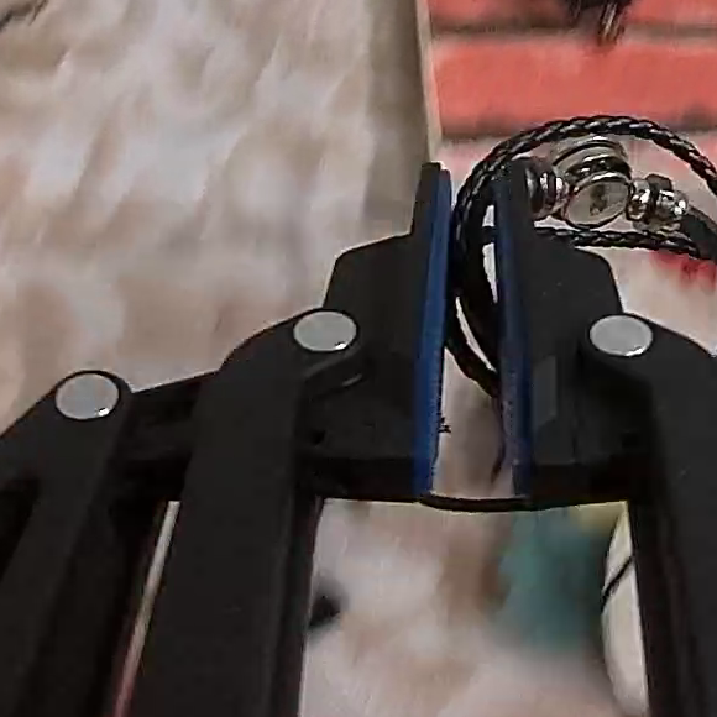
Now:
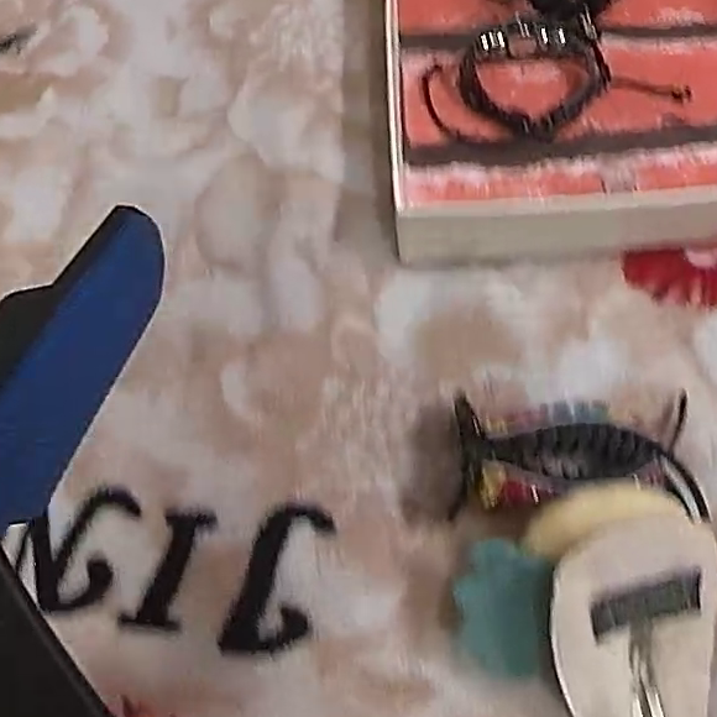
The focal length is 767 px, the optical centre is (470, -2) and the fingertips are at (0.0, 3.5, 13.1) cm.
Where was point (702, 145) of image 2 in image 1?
out of view
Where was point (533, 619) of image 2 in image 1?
[582, 594]
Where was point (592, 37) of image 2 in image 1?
[614, 30]
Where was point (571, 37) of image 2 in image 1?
[594, 29]
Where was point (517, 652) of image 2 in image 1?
[563, 629]
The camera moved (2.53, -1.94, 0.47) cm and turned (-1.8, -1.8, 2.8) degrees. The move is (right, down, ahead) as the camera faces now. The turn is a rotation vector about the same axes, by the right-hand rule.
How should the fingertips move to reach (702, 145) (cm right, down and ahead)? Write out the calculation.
Same point in image 1: out of view, so can't triangulate
Estimated depth ~ 33.2 cm
Right of the camera ~ 10.5 cm
Down from the camera ~ 6.7 cm
From the fingertips = (right, down, depth) - fingertips = (10.5, 6.7, 33.2) - (0.0, 3.5, 13.1) = (10.5, 3.2, 20.1) cm
Between the fingers? no
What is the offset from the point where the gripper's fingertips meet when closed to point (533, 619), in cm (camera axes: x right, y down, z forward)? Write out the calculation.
Same point in image 1: (582, 594)
Lens distortion: too large to triangulate
Estimated depth ~ 15.4 cm
Right of the camera ~ 1.7 cm
Down from the camera ~ 16.6 cm
From the fingertips = (right, down, depth) - fingertips = (1.7, 16.6, 15.4) - (0.0, 3.5, 13.1) = (1.7, 13.1, 2.3) cm
Between the fingers? no
